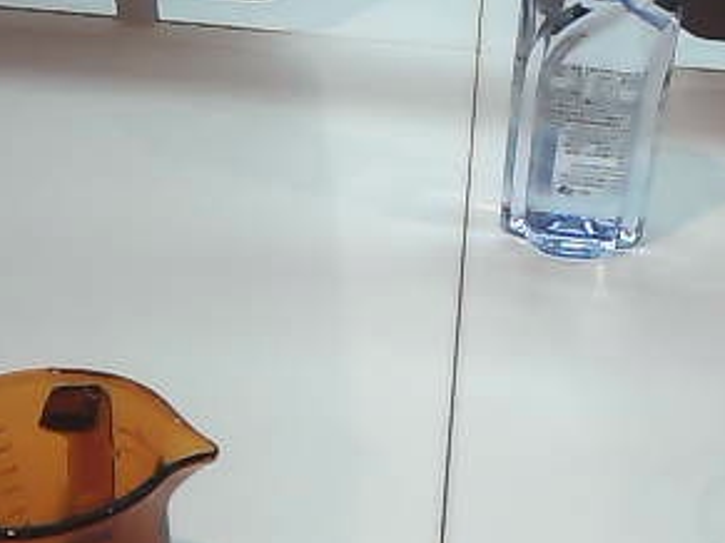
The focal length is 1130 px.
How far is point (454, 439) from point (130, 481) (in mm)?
117

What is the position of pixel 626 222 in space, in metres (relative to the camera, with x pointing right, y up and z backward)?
(0.109, 0.021, -0.464)

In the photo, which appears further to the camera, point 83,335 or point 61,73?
point 61,73

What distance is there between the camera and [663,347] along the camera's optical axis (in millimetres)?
405

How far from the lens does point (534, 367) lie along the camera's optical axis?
15.38 inches

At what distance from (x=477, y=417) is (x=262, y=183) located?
19.2 centimetres

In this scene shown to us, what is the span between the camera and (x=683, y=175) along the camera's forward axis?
0.544 m

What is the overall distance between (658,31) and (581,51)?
0.099ft

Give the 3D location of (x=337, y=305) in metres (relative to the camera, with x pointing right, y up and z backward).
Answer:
(-0.009, -0.013, -0.425)

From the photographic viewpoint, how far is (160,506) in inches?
9.61

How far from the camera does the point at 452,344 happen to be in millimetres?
403

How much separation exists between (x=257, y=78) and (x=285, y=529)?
364mm

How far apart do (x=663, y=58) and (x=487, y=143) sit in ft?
0.463

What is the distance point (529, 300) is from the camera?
1.422ft

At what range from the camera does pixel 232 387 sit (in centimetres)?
37.6

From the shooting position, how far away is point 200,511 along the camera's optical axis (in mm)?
321

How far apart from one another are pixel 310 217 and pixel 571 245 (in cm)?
11.1

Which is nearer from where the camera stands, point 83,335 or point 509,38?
point 83,335

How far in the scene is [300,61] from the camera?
2.166ft

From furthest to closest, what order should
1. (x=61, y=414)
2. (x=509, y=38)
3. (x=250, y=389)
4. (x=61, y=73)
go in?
(x=509, y=38), (x=61, y=73), (x=250, y=389), (x=61, y=414)

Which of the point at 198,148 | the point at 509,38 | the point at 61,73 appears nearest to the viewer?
the point at 198,148

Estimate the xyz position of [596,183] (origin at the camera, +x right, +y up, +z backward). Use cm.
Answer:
(9.4, 3.6, -45.4)
